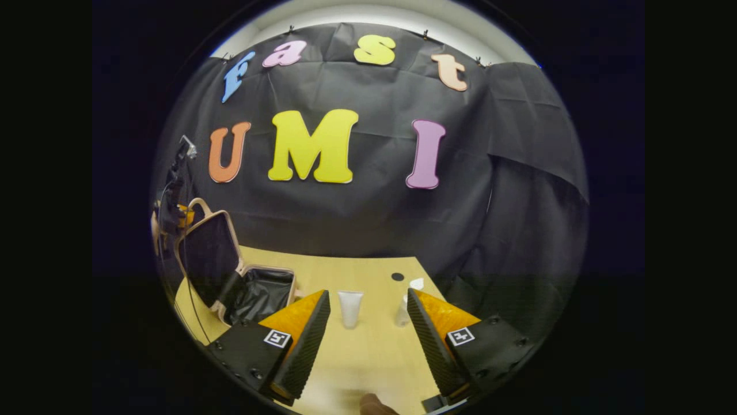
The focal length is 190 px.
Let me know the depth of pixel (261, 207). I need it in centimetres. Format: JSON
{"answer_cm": 73.0}
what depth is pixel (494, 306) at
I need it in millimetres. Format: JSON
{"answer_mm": 893}
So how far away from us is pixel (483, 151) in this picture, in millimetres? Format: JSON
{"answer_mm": 783}
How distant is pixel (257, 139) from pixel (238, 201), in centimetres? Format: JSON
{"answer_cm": 32.2}
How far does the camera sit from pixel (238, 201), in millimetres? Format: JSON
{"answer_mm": 709}
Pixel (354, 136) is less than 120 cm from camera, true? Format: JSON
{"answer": true}
